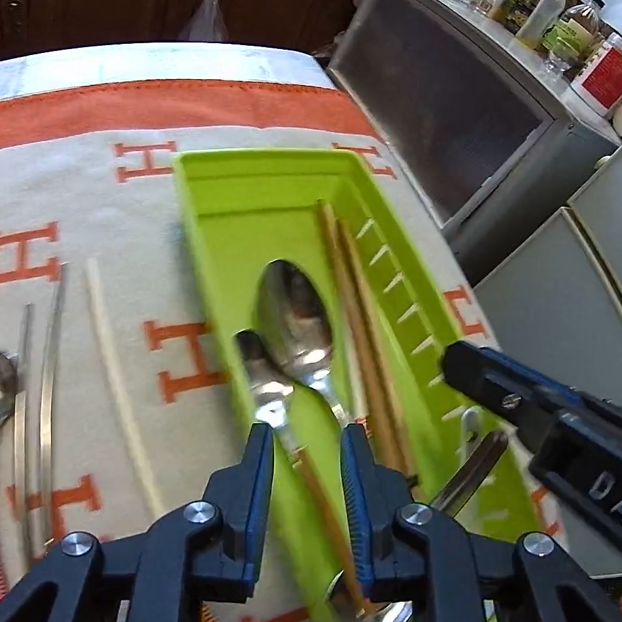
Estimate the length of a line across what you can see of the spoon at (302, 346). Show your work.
True size ≈ 3.3 cm
Opposite edges: (273, 360), (331, 333)
Size in the image = sqrt((331 - 273)^2 + (360 - 333)^2) = 64 px
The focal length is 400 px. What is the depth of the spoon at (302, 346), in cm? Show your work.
Depth = focal length * true size / size in the image = 400 * 3.3 / 64 = 20.6 cm
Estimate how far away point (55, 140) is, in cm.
22.9
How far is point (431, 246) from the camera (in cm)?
28.7
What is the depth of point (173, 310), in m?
0.20
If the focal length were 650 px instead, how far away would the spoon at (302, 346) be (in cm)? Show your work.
Depth = focal length * true size / size in the image = 650 * 3.3 / 64 = 33.5 cm
